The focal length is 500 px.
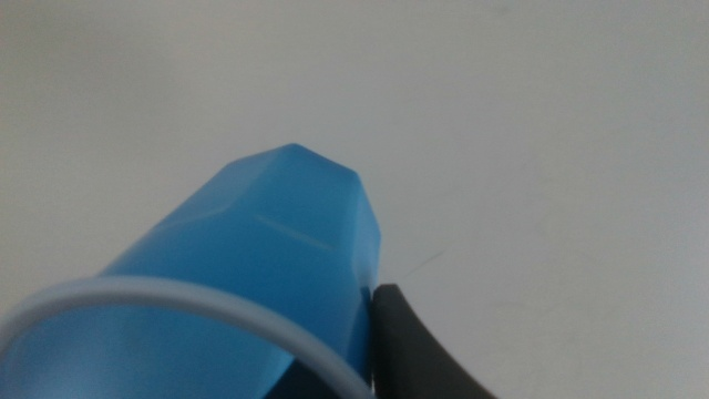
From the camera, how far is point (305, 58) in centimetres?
19.8

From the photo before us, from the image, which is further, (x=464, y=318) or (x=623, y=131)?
(x=464, y=318)

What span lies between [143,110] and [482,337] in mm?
178

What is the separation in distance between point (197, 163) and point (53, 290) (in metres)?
0.071

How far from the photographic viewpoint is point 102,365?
0.473 ft

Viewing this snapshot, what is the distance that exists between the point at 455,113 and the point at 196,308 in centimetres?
12.5

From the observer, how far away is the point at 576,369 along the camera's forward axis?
0.235 m

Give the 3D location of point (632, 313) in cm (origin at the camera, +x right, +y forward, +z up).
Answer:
(12.6, 22.8, -5.1)

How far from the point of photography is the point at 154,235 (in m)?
0.188

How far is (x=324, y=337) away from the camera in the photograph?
0.093m

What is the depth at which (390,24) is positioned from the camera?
19.4 centimetres

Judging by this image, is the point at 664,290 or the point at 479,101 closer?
the point at 479,101

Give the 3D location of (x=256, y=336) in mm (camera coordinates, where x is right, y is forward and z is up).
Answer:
(-26, 133, -36)

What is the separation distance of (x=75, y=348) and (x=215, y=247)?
2.16 inches

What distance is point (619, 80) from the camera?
7.80 inches

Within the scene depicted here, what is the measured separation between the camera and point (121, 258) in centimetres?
20.4

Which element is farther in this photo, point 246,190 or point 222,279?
point 246,190

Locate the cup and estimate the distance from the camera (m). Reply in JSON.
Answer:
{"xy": [255, 282], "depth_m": 0.138}
